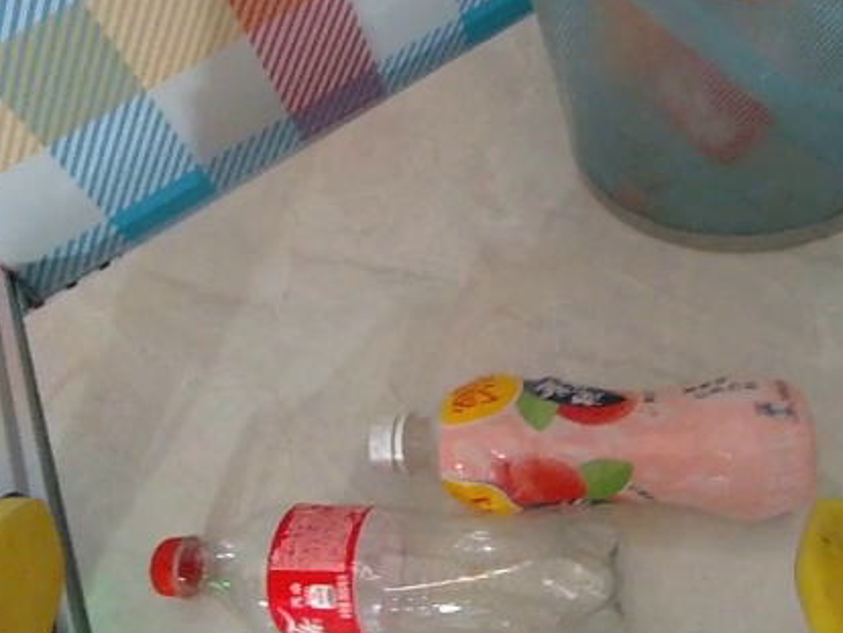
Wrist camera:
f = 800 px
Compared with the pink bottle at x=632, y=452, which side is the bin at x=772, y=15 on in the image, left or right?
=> right
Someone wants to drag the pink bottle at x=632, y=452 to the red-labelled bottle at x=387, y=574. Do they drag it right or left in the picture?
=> left
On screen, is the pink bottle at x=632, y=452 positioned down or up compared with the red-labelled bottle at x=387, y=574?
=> up
